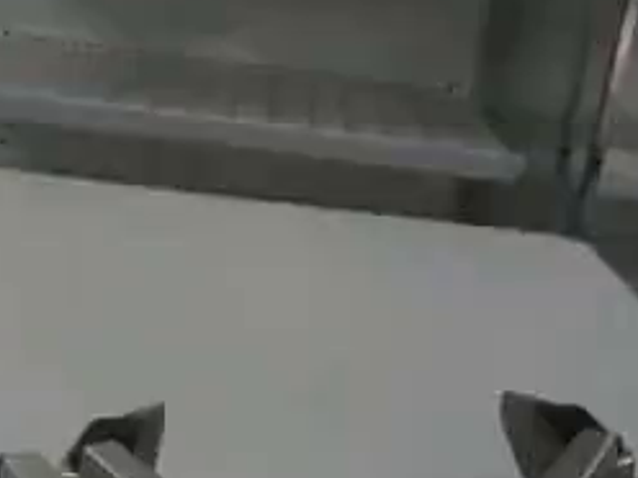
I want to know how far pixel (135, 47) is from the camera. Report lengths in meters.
1.521 m or so.
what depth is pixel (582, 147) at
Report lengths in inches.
Around 43.0 in.
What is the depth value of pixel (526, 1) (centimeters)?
I'd say 132.8 cm.
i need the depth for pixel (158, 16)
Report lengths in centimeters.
150.0 cm.
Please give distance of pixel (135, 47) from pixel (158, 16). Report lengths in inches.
Around 2.8 in.
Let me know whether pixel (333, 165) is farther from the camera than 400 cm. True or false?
false
